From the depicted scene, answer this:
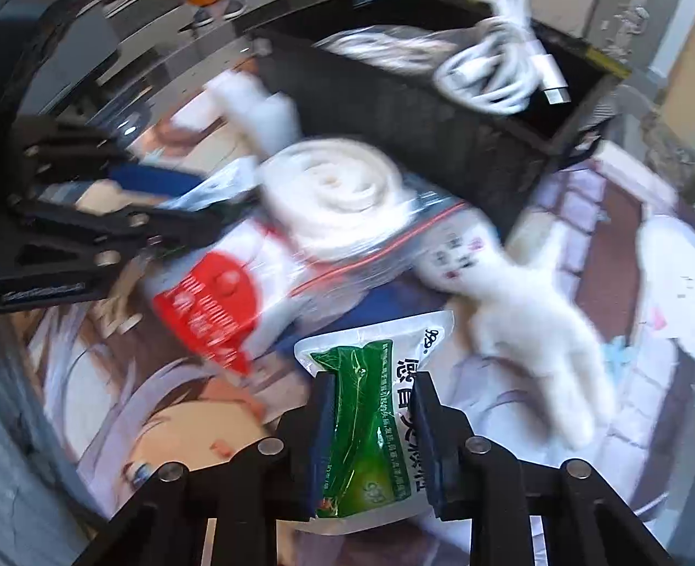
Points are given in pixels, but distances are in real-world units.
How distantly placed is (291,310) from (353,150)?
80mm

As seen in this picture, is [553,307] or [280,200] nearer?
[553,307]

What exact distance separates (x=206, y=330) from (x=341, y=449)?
0.225ft

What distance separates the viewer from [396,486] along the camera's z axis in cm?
10.0

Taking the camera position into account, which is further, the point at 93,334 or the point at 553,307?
the point at 93,334

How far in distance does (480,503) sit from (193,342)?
113 mm

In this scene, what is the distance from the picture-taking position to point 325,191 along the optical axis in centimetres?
14.5

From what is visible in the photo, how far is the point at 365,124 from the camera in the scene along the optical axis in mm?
142

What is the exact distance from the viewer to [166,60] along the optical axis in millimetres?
318

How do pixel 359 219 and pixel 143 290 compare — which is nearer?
pixel 359 219

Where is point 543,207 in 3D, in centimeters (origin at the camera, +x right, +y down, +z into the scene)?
(10.8, -4.4, 16.2)

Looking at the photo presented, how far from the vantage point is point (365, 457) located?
4.11 inches

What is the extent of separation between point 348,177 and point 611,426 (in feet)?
0.555

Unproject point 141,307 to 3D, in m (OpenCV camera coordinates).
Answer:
(-0.112, 0.012, 0.157)

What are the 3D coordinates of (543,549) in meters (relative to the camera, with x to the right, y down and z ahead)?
(0.081, 0.112, 0.090)

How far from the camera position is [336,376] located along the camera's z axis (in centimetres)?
12.0

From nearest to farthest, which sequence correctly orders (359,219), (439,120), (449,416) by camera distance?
1. (449,416)
2. (439,120)
3. (359,219)

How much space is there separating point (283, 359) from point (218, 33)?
45.5 cm

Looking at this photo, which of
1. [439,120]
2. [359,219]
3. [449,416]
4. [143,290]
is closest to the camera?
[449,416]

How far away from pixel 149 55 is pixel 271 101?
6.025 ft

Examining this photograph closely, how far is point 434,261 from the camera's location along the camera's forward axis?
127 mm

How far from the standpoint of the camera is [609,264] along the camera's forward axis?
144 mm

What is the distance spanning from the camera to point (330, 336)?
13.2 cm
